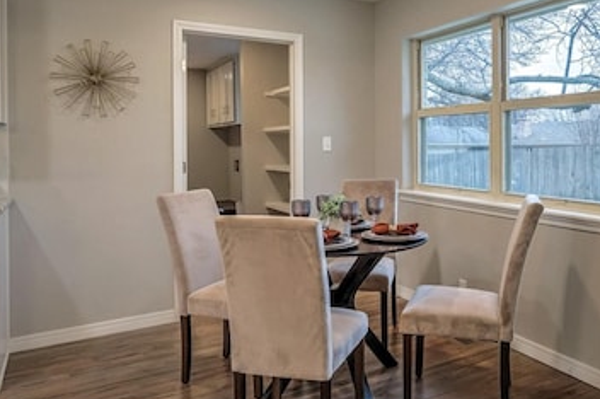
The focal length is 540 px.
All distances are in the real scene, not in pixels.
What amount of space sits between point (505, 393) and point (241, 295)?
1228mm

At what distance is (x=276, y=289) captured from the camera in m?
2.04

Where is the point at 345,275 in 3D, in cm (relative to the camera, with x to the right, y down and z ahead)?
(26, 41, 301)

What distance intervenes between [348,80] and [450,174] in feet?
3.96

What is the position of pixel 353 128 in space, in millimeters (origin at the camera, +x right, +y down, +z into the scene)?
(461, -597, 4468)

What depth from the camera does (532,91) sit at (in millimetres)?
3045

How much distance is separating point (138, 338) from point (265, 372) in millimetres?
1833

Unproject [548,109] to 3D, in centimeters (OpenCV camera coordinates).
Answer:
(145, -52, 294)

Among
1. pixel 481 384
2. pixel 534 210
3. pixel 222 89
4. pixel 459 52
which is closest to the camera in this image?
pixel 534 210

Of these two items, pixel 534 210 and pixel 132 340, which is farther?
pixel 132 340

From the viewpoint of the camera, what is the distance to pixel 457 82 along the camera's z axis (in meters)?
3.73

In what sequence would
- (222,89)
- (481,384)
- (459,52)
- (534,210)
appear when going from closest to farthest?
(534,210) < (481,384) < (459,52) < (222,89)

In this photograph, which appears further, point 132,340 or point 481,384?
point 132,340

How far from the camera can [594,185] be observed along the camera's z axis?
2651 millimetres

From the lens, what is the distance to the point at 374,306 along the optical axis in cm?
409

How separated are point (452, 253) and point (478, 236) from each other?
31 centimetres

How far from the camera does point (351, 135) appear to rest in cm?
446

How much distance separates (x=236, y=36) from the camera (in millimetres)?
4025

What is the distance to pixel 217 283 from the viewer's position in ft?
9.73

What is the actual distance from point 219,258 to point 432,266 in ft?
5.25

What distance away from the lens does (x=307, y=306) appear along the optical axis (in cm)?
202

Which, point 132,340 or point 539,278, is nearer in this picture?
point 539,278

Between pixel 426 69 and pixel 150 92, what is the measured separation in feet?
6.66
